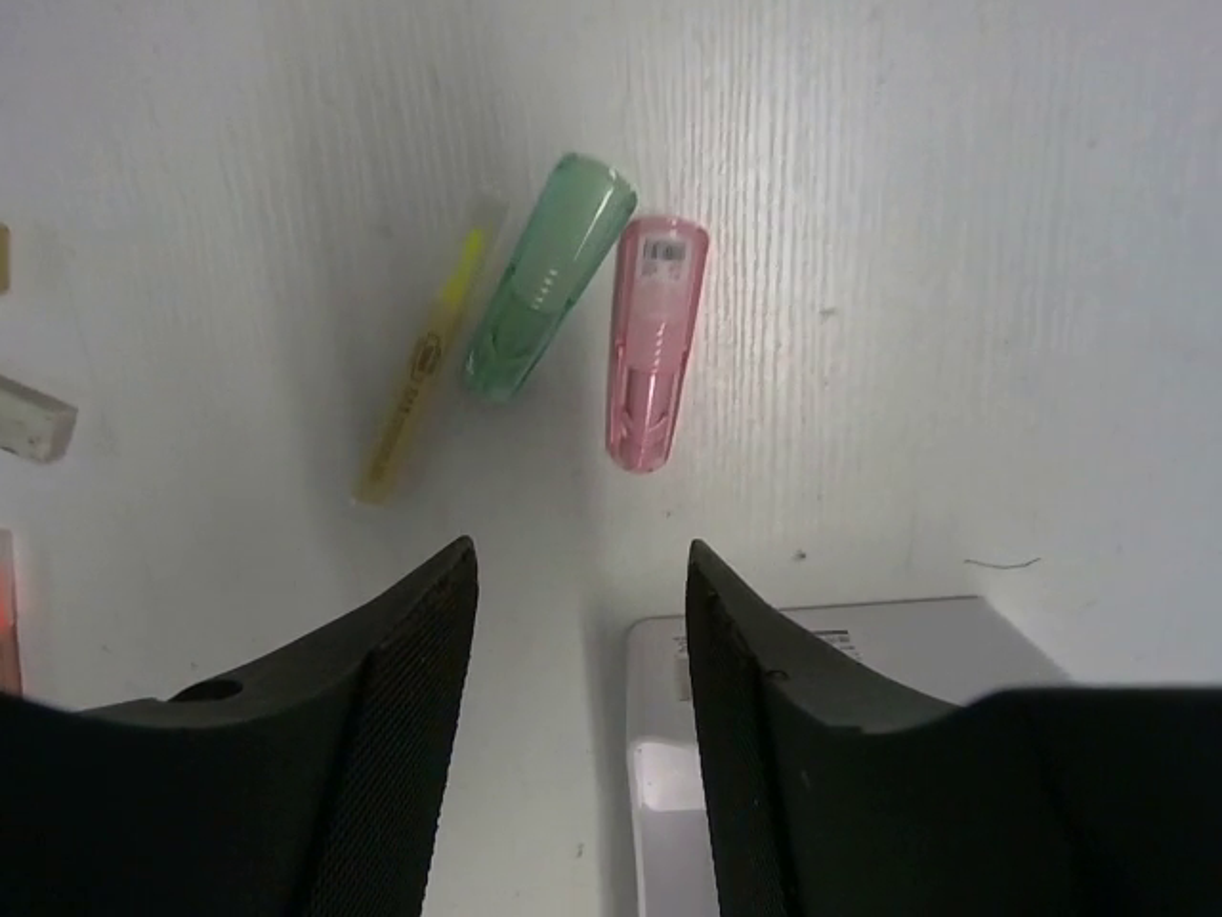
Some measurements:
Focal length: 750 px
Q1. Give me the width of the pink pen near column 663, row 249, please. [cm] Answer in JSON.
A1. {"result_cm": 2.7}

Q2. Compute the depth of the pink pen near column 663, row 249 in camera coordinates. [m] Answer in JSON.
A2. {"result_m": 0.238}

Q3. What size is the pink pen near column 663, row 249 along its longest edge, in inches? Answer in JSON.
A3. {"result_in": 3.4}

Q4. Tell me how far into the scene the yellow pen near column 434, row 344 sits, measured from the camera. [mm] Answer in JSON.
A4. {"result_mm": 248}

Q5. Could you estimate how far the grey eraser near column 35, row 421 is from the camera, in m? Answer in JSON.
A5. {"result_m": 0.255}

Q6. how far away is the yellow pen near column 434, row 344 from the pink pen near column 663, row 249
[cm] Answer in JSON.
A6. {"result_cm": 8.1}

